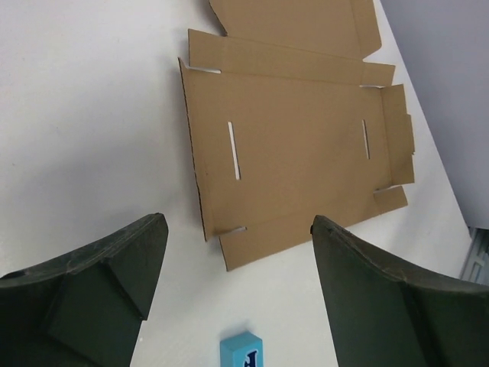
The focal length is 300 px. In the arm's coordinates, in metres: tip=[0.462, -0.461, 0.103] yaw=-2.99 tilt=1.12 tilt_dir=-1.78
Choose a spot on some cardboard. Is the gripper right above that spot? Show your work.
Cardboard: pixel (322, 144)
Going straight down, the gripper lands at: (173, 218)
Offset right in the picture ≈ 0.160 m
Offset up in the picture ≈ 0.078 m
Picture right, in the arm's axes = (cos(yaw), sin(yaw)) = (cos(-2.99), sin(-2.99)) = (-0.989, -0.151)
Picture up, in the arm's axes = (-sin(yaw), cos(yaw)) = (0.151, -0.989)
Move = offset right × picture right + offset up × picture up = 0.160 × (-0.989, -0.151) + 0.078 × (0.151, -0.989) = (-0.146, -0.101) m
New position = tip + move = (0.462, -0.461) + (-0.146, -0.101) = (0.316, -0.562) m
Length of the move = √((-0.146)² + (-0.101)²) = 0.178 m
Lined up (within 0.02 m)? 0.178 ≥ 0.02, so no
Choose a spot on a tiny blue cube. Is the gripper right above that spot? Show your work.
Tiny blue cube: pixel (241, 351)
Going straight down, the gripper lands at: (173, 218)
Offset right in the picture ≈ 0.052 m
Offset up in the picture ≈ -0.100 m
Picture right, in the arm's axes = (cos(yaw), sin(yaw)) = (cos(-2.99), sin(-2.99)) = (-0.989, -0.151)
Picture up, in the arm's axes = (-sin(yaw), cos(yaw)) = (0.151, -0.989)
Move = offset right × picture right + offset up × picture up = 0.052 × (-0.989, -0.151) + (-0.100) × (0.151, -0.989) = (-0.067, 0.091) m
New position = tip + move = (0.462, -0.461) + (-0.067, 0.091) = (0.395, -0.370) m
Length of the move = √((-0.067)² + 0.091²) = 0.113 m
Lined up (within 0.02 m)? 0.113 ≥ 0.02, so no
